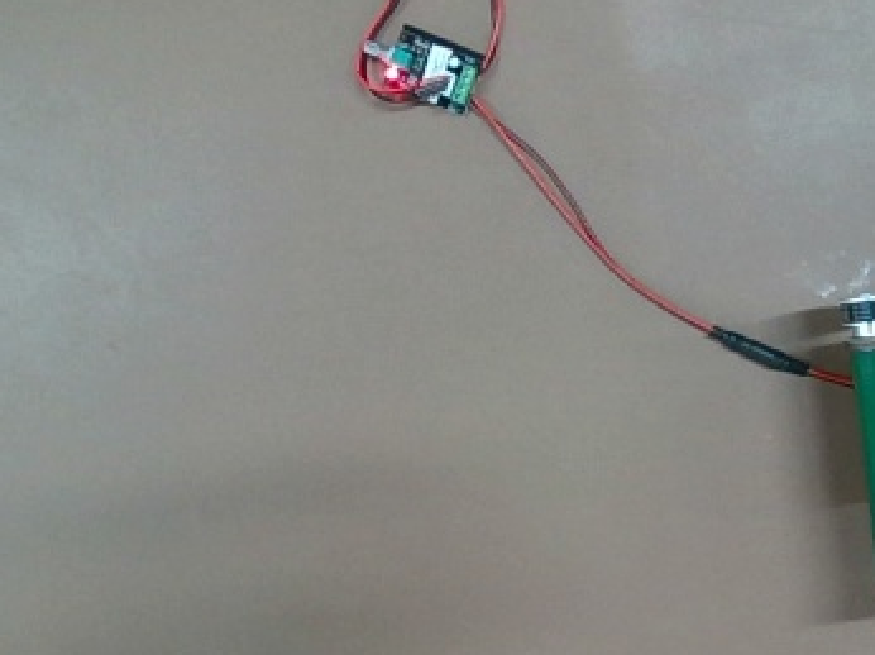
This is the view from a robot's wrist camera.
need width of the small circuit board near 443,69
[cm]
3.5 cm

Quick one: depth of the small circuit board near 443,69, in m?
0.543 m

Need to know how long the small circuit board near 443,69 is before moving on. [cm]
4.9 cm

